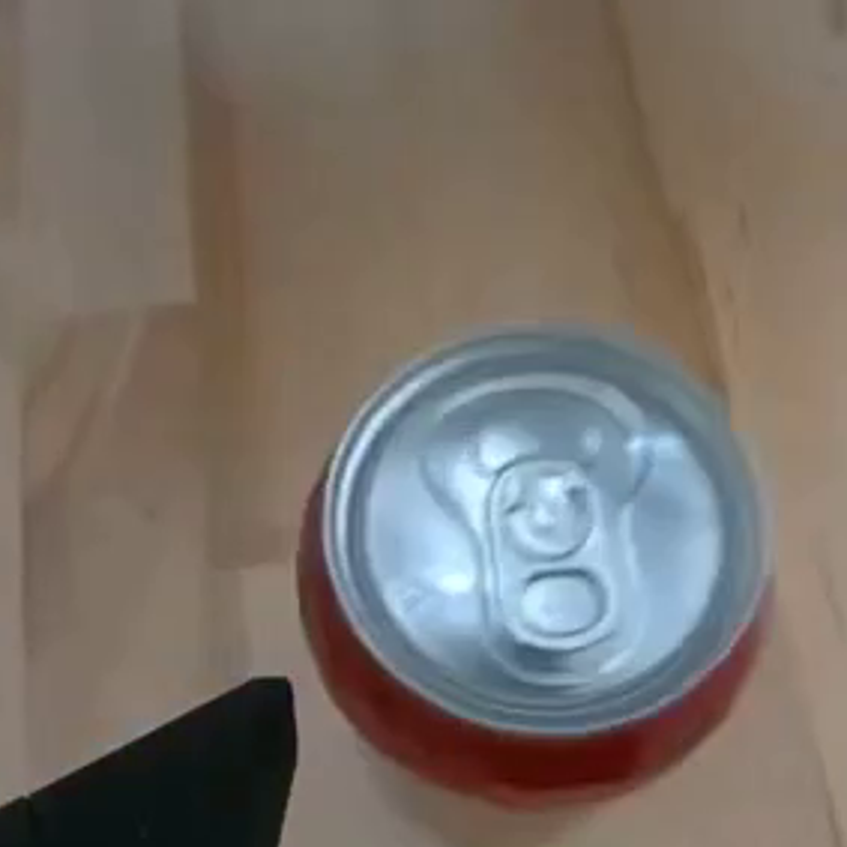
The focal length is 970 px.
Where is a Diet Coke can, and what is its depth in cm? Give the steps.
Pixel: (534, 555)
Endpoints: (532, 330), (532, 803)
Span in the image = 803 − 330 = 473 px
True span ≈ 6.4 cm
Depth = focal length × true span / span in the image = 970 × 6.4 / 473 = 13.1 cm
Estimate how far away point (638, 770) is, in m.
0.128
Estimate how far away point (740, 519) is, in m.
0.129
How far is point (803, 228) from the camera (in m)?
0.296
